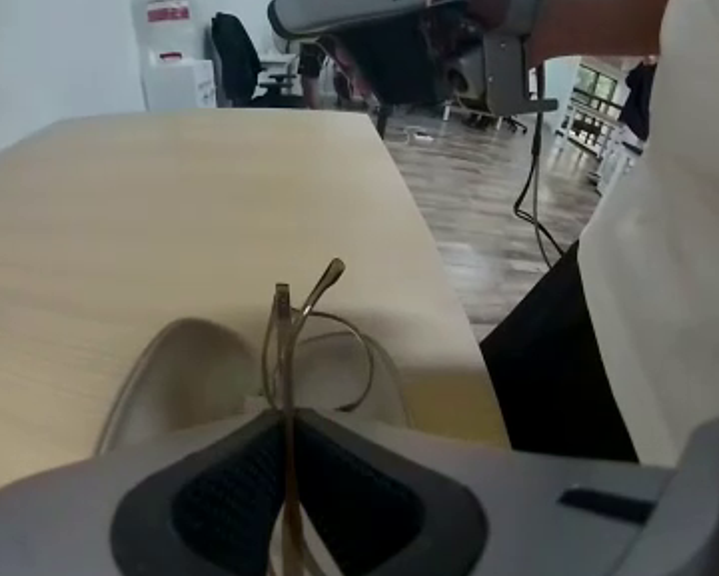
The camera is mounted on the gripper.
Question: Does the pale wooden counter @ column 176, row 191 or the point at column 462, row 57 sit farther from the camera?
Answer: the pale wooden counter @ column 176, row 191

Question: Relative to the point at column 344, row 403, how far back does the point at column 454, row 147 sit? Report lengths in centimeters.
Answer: 271.2 cm

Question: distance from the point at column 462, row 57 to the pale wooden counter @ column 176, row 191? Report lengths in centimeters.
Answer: 37.9 cm

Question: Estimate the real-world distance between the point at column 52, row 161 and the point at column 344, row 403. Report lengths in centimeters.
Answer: 71.1 cm

